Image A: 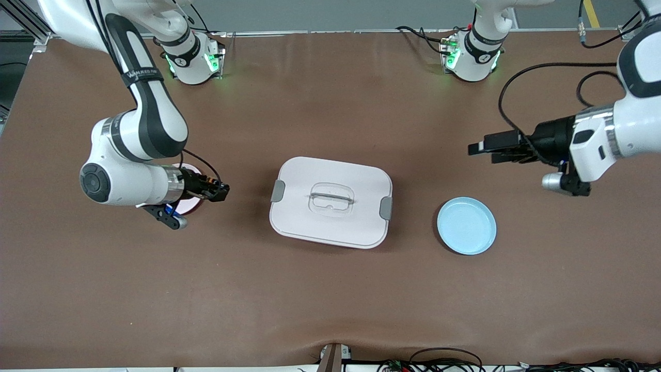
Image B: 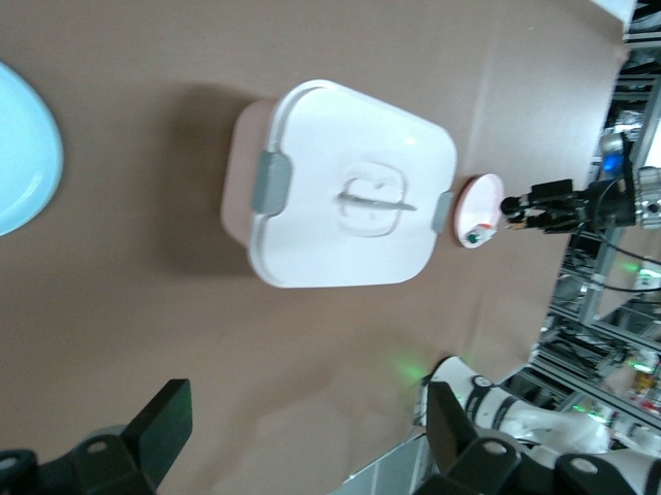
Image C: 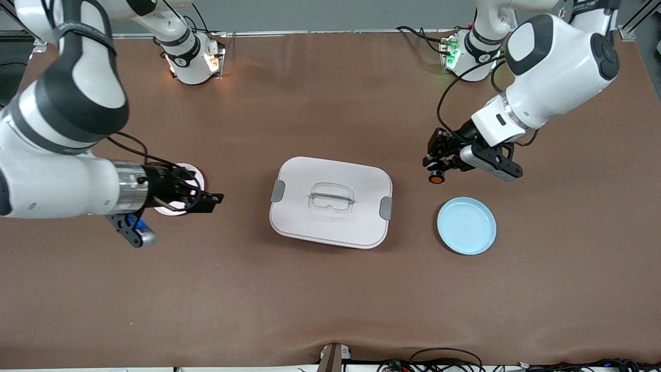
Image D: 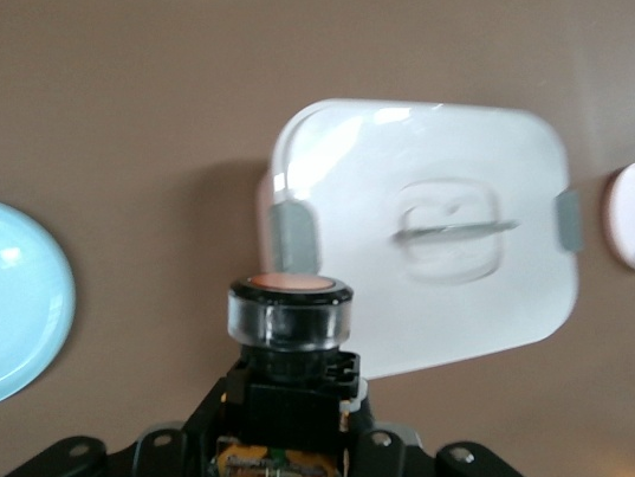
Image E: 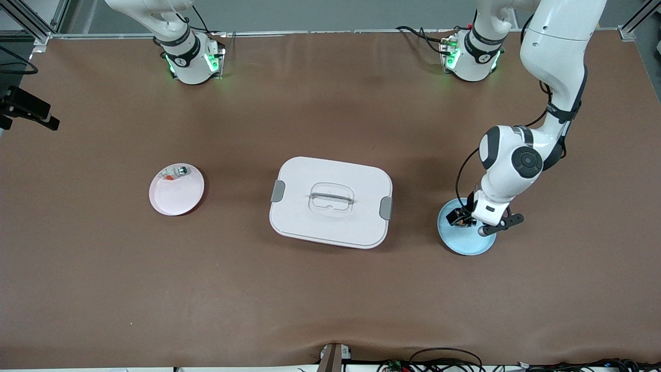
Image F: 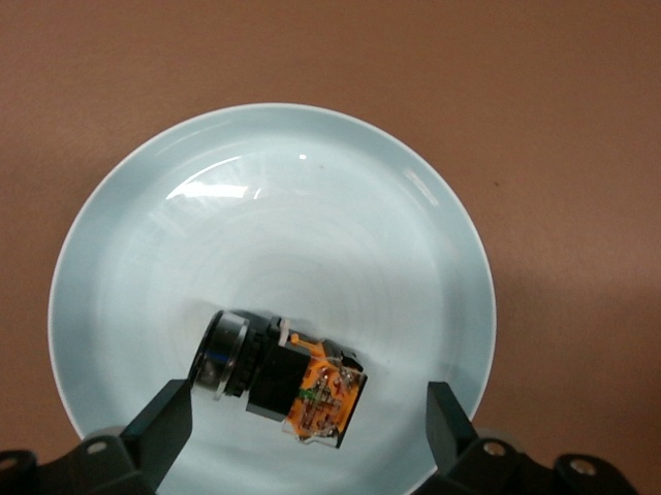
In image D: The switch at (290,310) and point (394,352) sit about twenty-nine centimetres from each other.
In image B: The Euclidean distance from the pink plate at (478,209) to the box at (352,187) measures fifty-nine centimetres.
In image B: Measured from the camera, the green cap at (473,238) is one hundred centimetres away.
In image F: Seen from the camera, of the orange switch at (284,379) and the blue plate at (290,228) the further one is the blue plate.
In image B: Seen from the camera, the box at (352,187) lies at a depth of forty-nine centimetres.
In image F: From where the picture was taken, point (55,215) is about eighteen centimetres away.
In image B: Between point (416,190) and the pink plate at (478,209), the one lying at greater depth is the pink plate at (478,209).
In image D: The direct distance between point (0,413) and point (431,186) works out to forty-four centimetres.
